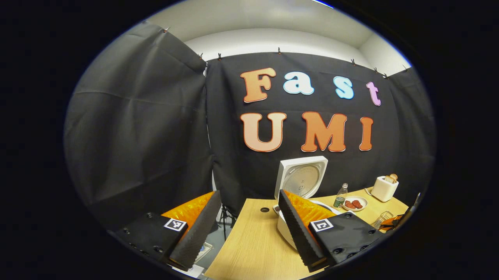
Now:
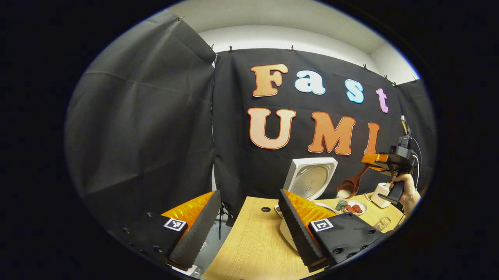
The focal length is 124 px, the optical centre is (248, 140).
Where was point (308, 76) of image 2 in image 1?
[296, 77]
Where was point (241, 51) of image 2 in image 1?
[230, 57]
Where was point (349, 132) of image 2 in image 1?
[341, 129]
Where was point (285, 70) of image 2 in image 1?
[273, 73]
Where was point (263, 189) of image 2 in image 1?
[262, 191]
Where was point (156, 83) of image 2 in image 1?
[151, 98]
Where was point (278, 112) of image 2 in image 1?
[269, 115]
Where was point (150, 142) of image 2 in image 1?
[151, 153]
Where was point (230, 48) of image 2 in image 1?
[219, 55]
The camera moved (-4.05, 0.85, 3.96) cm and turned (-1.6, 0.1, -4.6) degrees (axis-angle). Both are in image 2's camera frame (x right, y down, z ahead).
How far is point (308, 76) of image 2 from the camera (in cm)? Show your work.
Match in image 1: (296, 77)
Lens distortion: too large to triangulate
Depth ≈ 72.3 cm
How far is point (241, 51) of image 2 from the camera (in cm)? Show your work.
Match in image 1: (230, 57)
Lens distortion: too large to triangulate
Depth ≈ 81.7 cm
